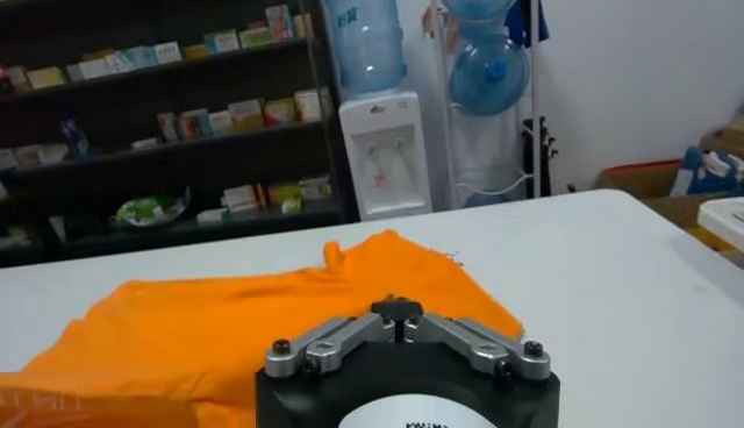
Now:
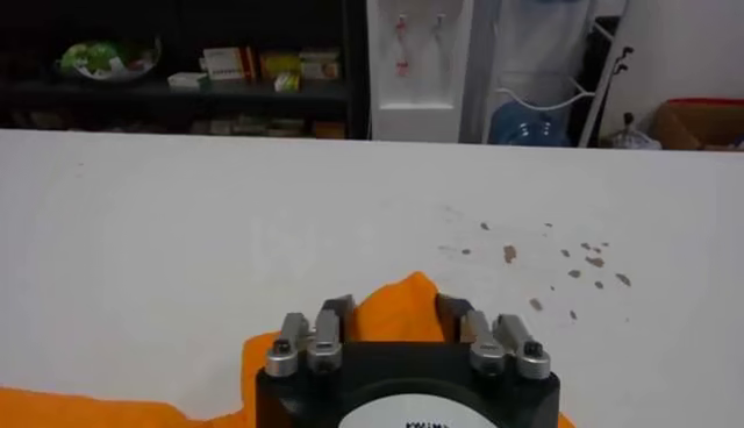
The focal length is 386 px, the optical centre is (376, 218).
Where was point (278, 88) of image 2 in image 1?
[284, 210]
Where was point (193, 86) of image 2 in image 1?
[216, 219]
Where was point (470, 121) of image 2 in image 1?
hidden
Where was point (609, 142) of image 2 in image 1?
hidden
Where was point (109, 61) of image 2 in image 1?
[153, 210]
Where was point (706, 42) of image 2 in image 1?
[613, 124]
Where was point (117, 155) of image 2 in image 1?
[191, 255]
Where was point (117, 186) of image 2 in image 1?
[196, 269]
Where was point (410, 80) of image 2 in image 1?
[387, 188]
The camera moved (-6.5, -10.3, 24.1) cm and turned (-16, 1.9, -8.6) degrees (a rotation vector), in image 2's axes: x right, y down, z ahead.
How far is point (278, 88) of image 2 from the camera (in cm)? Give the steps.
In image 1: (284, 210)
Lens distortion: small
With the camera's turn undone = (284, 210) rotated by (16, -1.9, 8.6) degrees = (276, 83)
Shift in y = 83 - 88 = -5 px, too small to triangulate
Depth by eye: about 133.5 cm
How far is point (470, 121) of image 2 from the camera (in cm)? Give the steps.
In image 1: hidden, so can't triangulate
Depth by eye: about 159.2 cm
